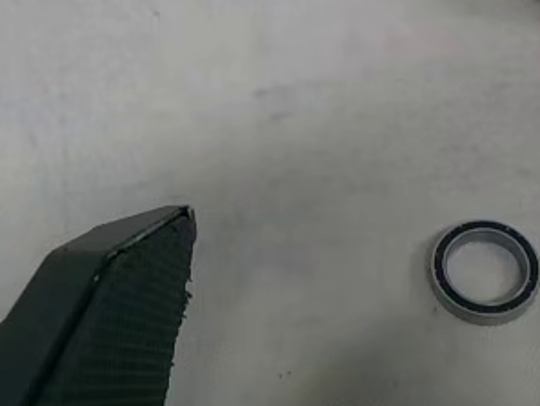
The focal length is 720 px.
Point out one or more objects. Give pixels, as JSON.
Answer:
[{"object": "small dark ring", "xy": [486, 272]}]

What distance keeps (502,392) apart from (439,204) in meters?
0.04

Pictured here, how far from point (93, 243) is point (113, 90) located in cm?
8.0

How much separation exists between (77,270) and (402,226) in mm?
69

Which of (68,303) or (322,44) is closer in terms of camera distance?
(68,303)

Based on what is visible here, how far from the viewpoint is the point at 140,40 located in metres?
0.17

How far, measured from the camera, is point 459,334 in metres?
0.12

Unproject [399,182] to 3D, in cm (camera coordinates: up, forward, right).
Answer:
(0.4, 13.7, 2.5)

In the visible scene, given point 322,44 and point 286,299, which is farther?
point 322,44

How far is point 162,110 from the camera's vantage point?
154 mm

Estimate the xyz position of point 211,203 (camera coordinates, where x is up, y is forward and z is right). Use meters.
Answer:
(0.000, 0.140, -0.011)

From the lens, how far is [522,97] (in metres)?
0.14

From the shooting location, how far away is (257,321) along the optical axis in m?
0.12

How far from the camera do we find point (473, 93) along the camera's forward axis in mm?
146

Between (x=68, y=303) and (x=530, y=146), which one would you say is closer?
(x=68, y=303)

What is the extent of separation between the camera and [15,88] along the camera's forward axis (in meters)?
0.16

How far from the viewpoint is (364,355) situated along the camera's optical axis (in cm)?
12.0
